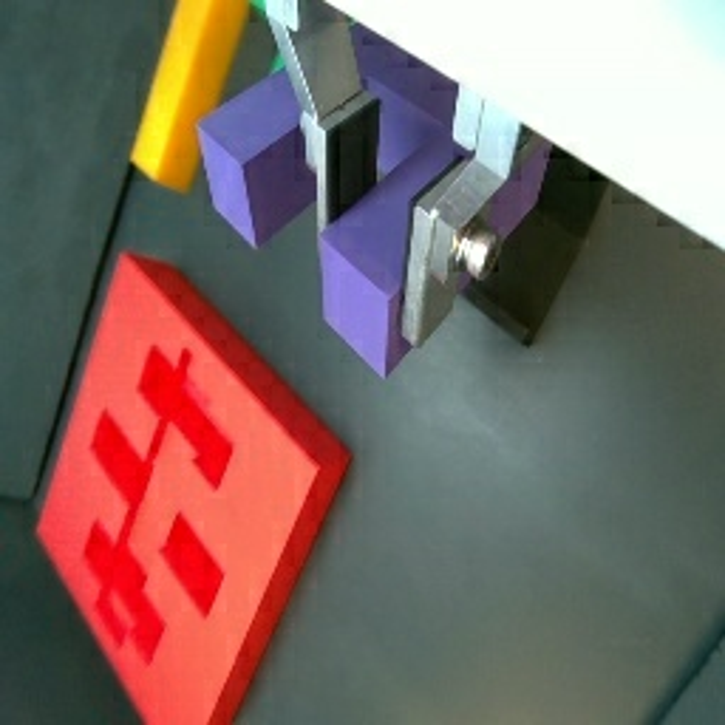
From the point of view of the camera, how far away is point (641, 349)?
257mm

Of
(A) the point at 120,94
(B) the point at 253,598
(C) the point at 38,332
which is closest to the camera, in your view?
(B) the point at 253,598

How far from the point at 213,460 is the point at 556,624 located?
26.3 cm

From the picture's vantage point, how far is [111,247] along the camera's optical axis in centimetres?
46.3

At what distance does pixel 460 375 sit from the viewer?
304 millimetres

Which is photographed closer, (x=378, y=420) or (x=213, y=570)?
(x=378, y=420)

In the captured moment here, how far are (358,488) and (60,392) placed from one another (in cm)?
36.9

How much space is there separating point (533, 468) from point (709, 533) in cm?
9.3

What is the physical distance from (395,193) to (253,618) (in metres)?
0.25

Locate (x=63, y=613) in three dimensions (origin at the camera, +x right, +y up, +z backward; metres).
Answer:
(-0.304, -0.195, -0.460)

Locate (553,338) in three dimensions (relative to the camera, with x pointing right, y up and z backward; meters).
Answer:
(0.126, 0.013, -0.278)

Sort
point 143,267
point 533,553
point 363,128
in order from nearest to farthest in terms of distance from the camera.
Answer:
point 363,128
point 533,553
point 143,267

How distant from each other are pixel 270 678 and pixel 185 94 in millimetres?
377

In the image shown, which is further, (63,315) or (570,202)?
(63,315)

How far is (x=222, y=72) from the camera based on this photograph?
391 mm

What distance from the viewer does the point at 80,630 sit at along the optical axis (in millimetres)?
455

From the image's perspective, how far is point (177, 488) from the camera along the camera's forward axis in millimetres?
360

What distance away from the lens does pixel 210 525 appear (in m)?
0.33

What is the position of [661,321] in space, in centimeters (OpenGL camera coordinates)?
(17.7, 1.9, -25.3)

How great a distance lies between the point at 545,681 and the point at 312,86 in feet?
0.95

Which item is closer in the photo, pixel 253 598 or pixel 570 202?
pixel 570 202

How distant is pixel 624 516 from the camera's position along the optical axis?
0.26 meters

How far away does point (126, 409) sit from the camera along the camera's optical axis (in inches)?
14.66
